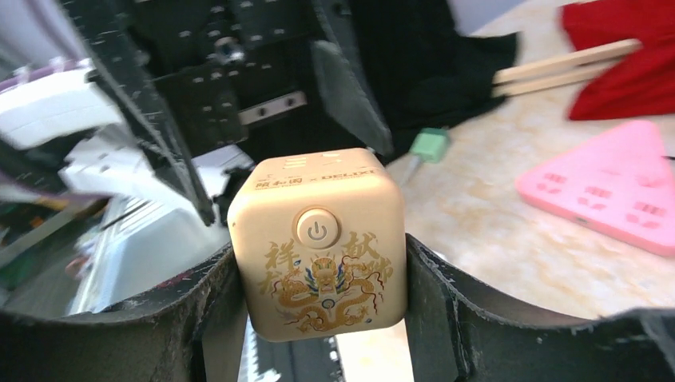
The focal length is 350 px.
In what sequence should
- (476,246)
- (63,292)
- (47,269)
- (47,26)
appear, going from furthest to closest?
(47,269), (63,292), (47,26), (476,246)

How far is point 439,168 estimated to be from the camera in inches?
19.72

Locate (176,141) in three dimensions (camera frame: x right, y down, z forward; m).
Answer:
(-0.072, -0.022, 0.154)

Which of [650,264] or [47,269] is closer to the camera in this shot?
[650,264]

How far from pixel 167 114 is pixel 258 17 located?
79mm

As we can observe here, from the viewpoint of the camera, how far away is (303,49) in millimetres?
211

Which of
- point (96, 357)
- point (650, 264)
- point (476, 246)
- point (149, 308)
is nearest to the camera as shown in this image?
point (96, 357)

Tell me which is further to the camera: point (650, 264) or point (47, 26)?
point (47, 26)

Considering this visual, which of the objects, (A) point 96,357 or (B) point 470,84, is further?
(B) point 470,84

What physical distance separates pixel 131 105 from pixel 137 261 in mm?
695

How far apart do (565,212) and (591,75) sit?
8.70 inches

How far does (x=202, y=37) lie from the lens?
0.20 m

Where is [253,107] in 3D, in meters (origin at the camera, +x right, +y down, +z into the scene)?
(-0.054, -0.054, 0.223)

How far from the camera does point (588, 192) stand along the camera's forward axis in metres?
0.35

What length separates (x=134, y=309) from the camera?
0.07 m

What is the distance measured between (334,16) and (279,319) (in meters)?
0.16

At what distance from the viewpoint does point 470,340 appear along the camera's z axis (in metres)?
0.07

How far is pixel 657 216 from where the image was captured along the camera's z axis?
30.7 cm

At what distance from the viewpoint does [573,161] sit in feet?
1.21

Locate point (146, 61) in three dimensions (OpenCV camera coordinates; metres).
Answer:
(-0.102, -0.069, 0.183)

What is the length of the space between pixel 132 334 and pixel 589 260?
406 mm

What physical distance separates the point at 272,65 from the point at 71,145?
1.180 ft

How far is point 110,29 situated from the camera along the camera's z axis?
0.511ft
